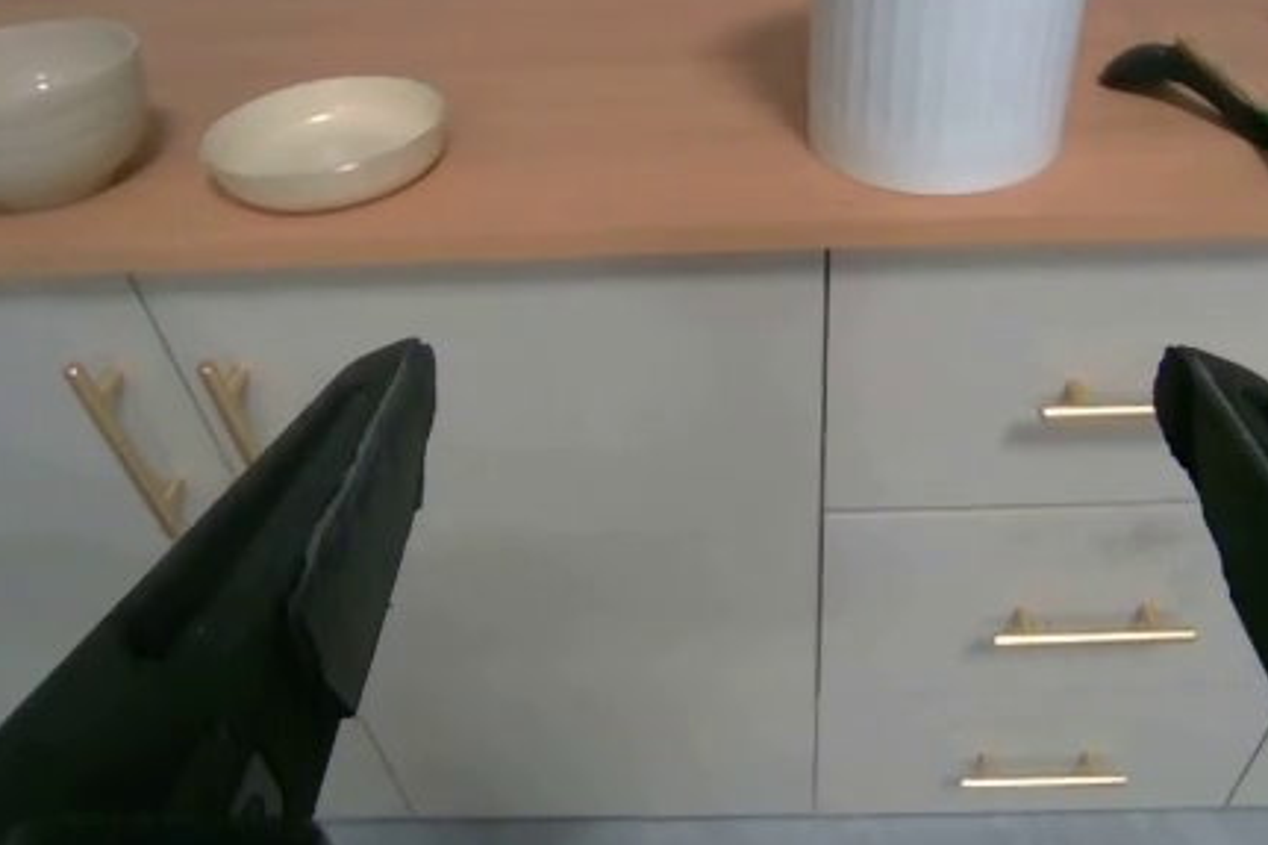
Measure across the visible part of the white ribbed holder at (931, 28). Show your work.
True span ≈ 12.9 cm
Opposite edges: (812, 26), (1077, 32)
Span in the image = √((1077 − 812)² + (32 − 26)²) = 265 px
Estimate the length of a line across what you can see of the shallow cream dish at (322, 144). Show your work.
True span ≈ 12.9 cm
Opposite edges: (205, 162), (446, 127)
Span in the image = √((446 − 205)² + (162 − 127)²) = 244 px
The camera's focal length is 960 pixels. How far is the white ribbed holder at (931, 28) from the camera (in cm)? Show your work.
Depth = focal length × true span / span in the image = 960 × 12.9 / 265 = 46.7 cm
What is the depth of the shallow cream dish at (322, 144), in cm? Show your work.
Depth = focal length × true span / span in the image = 960 × 12.9 / 244 = 50.8 cm
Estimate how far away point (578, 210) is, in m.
0.491
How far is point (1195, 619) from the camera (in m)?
0.715
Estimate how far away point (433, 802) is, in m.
0.918
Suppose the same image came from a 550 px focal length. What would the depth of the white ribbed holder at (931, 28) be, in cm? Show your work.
Depth = focal length × true span / span in the image = 550 × 12.9 / 265 = 26.8 cm
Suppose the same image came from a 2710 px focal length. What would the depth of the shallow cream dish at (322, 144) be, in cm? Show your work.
Depth = focal length × true span / span in the image = 2710 × 12.9 / 244 = 143.3 cm
